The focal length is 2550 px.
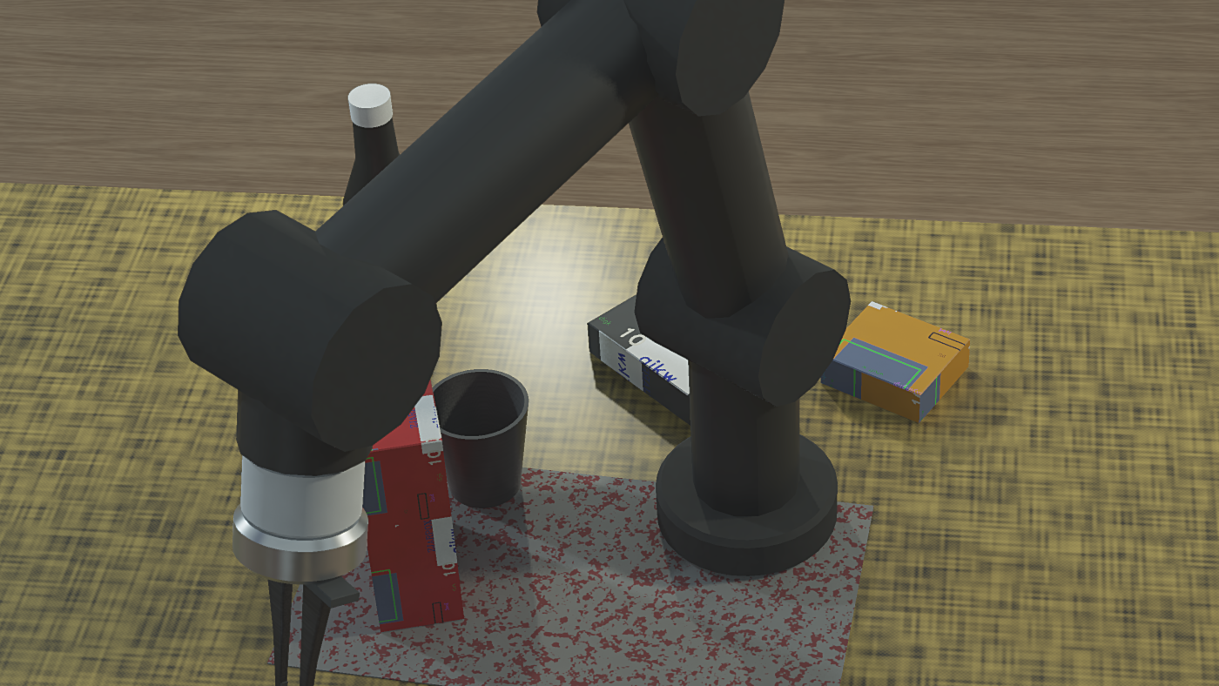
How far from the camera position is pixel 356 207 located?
137.5cm

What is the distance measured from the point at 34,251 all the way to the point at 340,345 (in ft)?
2.756

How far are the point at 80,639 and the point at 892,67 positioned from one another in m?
1.877

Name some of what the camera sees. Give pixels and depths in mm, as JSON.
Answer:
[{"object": "cup", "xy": [482, 434], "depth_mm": 1851}]

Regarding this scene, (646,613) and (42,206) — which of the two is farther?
(42,206)

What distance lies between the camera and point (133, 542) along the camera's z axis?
181.9 cm

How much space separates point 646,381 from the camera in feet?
6.246

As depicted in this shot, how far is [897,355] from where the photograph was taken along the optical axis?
6.197 ft

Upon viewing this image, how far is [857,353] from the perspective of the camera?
1893 millimetres

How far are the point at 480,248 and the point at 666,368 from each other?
514 mm

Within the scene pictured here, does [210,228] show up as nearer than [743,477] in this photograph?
No

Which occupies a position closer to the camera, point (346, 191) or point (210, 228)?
point (346, 191)

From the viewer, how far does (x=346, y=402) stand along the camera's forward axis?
1340 millimetres

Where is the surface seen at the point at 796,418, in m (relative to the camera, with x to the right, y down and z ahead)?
(0.127, 0.051, 1.730)

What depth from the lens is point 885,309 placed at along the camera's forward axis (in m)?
1.930

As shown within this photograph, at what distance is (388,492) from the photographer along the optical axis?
1657 millimetres

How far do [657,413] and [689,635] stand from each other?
226 mm

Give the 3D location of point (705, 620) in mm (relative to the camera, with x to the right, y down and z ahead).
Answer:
(65, 188, 1732)
